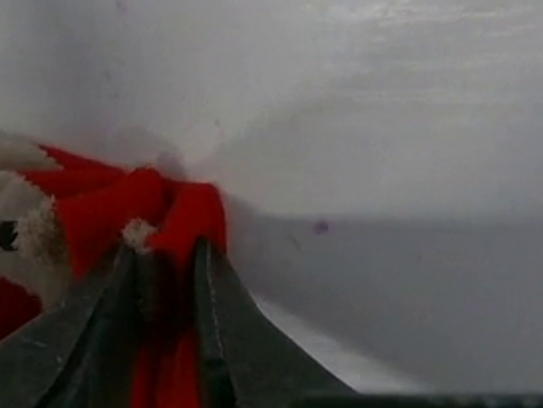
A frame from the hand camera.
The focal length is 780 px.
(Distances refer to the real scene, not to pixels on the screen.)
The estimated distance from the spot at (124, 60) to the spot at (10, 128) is 3.9 centimetres.
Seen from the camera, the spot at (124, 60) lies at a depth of 14.8 centimetres.
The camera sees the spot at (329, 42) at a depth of 12.7 centimetres.
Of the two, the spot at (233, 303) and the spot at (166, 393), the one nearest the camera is the spot at (233, 303).
